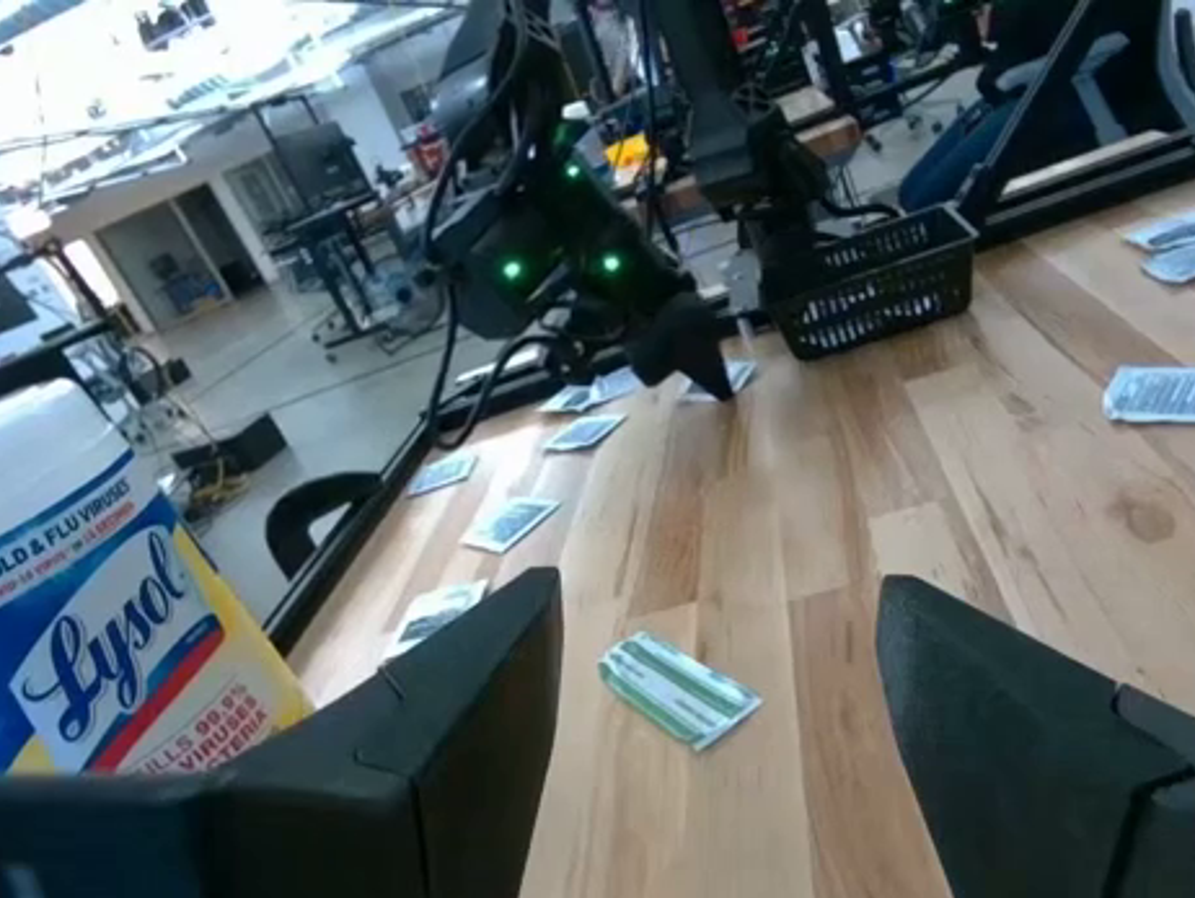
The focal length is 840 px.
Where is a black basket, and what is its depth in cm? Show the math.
Location: (880, 283)
Edge pixels: (775, 317), (971, 252)
Apparent size = sqrt((971 - 775)^2 + (317 - 252)^2) = 206 px
Real size ≈ 15.1 cm
Depth = focal length * real size / apparent size = 840 * 15.1 / 206 = 61.6 cm
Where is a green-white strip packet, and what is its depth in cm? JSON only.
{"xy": [686, 697], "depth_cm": 36.0}
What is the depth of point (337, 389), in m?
4.138
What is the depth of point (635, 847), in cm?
30.0
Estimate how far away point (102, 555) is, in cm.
32.4
